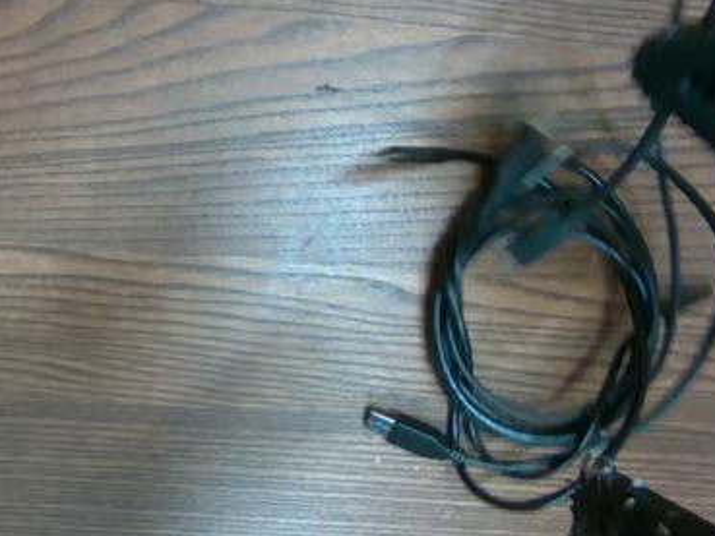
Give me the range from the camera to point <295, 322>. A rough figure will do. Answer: 30 centimetres from the camera.
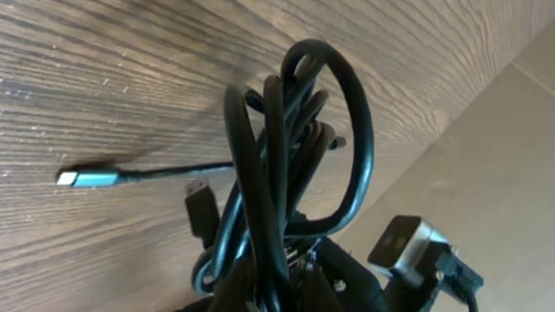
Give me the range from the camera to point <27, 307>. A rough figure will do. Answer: 29 centimetres from the camera.
